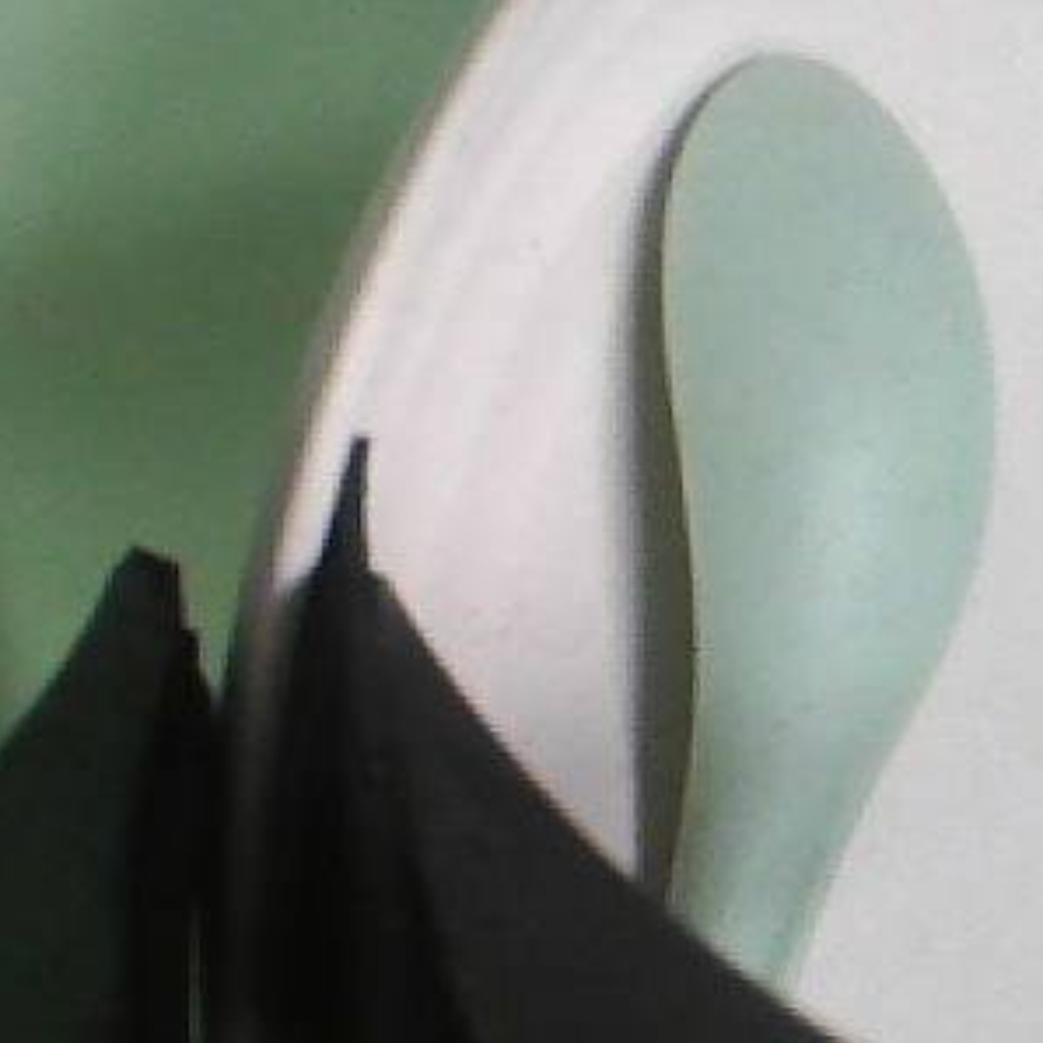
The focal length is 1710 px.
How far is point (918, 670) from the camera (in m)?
0.18
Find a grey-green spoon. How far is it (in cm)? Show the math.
Pixel: (820, 299)
Edge pixels: (822, 67), (836, 861)
Apparent span = √((836 - 822)² + (861 - 67)²) = 794 px
Actual span ≈ 8.0 cm
Distance = focal length × actual span / apparent span = 1710 × 8.0 / 794 = 17.2 cm
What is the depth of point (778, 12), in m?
0.16
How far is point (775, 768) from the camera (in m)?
0.17
